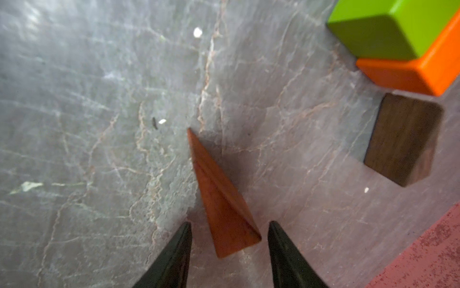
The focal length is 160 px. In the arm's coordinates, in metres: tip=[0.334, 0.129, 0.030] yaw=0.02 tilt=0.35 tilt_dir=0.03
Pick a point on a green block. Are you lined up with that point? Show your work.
Green block: at (384, 29)
Where the gripper would land: (228, 233)
Offset right in the image ≈ 0.059 m
Offset up in the image ≈ 0.095 m
Image right, in the arm's axes = (cos(yaw), sin(yaw)) = (cos(0.02), sin(0.02)) = (1.000, 0.020)
Image up, in the arm's axes = (-sin(yaw), cos(yaw)) = (-0.020, 1.000)
Move = offset right · image right + offset up · image up = 0.059 · (1.000, 0.020) + 0.095 · (-0.020, 1.000) = (0.057, 0.096) m
Target = tip + move = (0.334, 0.129) + (0.057, 0.096) = (0.391, 0.225) m
Distance to move = √(0.057² + 0.096²) = 0.112 m
Lined up (within 0.02 m)? 0.112 ≥ 0.02, so no
